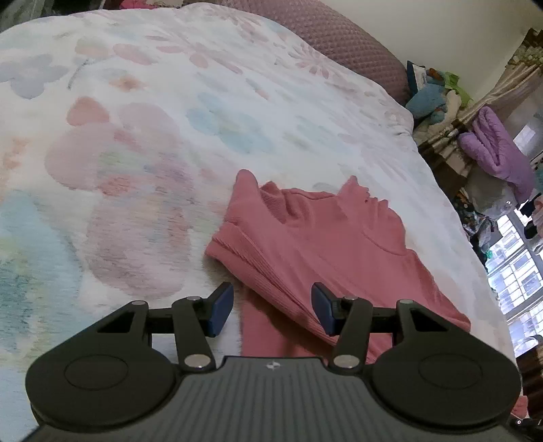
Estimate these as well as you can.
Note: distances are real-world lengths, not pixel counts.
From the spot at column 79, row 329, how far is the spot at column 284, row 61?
The distance is about 135.0 cm.

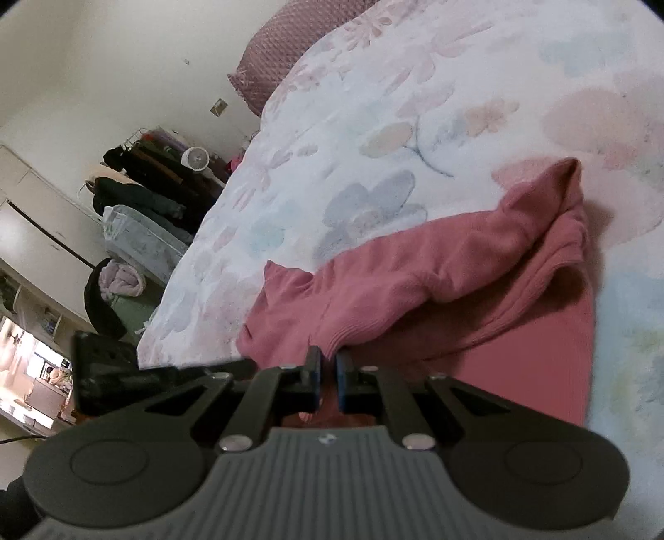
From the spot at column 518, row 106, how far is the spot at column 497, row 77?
The distance is about 10.6 cm.

